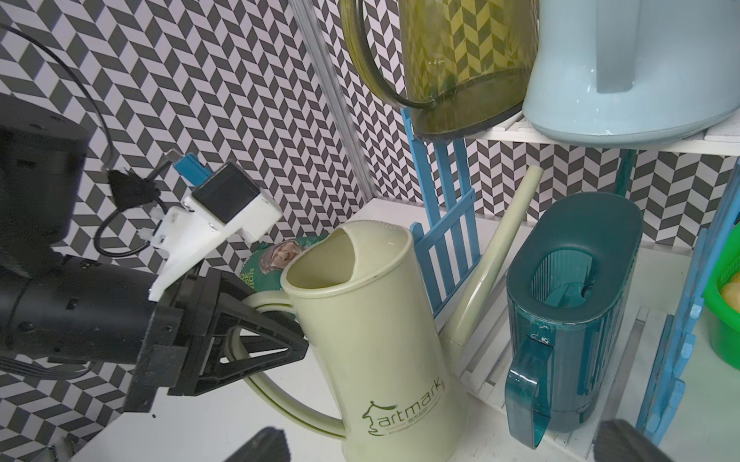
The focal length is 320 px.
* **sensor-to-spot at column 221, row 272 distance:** 27 cm
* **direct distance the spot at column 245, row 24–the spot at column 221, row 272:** 56 cm
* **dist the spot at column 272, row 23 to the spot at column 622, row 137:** 70 cm
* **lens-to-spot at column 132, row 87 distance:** 56 cm
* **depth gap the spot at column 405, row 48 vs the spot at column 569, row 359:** 5 cm
